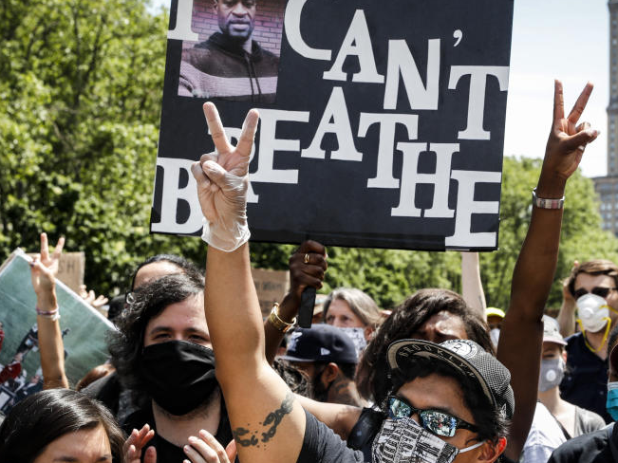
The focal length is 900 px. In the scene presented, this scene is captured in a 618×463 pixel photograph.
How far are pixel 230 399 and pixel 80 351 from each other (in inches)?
114

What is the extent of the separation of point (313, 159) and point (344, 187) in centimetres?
16

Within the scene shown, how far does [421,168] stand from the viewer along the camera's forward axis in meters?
3.57

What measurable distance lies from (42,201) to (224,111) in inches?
528

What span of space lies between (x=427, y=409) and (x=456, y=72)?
1636mm

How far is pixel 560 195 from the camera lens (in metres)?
3.05

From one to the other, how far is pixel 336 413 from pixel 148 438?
2.54ft

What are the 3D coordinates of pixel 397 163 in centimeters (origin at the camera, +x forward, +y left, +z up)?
(360, -35, 27)

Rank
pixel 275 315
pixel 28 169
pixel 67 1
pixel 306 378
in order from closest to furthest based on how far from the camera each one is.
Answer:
pixel 275 315
pixel 306 378
pixel 28 169
pixel 67 1

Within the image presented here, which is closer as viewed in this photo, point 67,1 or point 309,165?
point 309,165

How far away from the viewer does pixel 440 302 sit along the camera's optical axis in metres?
3.50

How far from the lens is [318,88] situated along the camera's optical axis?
3629mm

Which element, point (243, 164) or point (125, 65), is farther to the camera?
point (125, 65)

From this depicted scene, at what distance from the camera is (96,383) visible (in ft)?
12.6

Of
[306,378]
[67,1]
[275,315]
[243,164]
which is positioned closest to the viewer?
[243,164]

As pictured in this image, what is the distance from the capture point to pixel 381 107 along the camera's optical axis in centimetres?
362

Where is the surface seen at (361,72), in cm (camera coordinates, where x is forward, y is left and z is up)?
(365, -21, 65)

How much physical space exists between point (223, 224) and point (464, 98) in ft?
5.54

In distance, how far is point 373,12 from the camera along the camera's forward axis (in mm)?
3684

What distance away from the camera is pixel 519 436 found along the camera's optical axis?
10.2ft

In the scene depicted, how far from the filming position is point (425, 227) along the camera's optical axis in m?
3.53

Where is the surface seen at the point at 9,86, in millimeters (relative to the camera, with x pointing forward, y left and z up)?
(17503, 5798, 2796)

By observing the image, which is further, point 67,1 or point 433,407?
point 67,1
